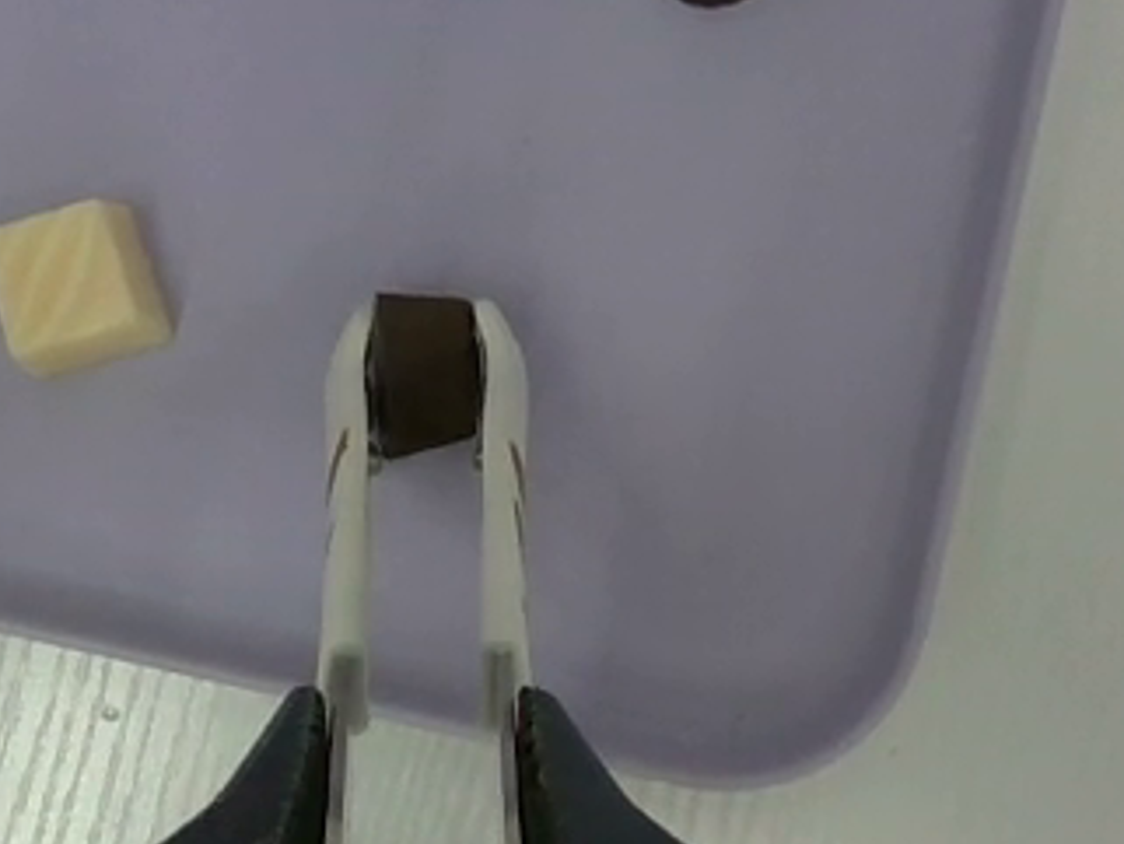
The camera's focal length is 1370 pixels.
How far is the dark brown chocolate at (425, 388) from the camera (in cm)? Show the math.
Physical size ≈ 2.4 cm
Edge pixels: (425, 295), (425, 450)
Size in the image = 450 - 295 = 155 px
Depth = focal length × physical size / size in the image = 1370 × 2.4 / 155 = 21.2 cm
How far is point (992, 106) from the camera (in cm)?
24.6
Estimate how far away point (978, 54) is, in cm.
24.6
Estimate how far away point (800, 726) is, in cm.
24.6
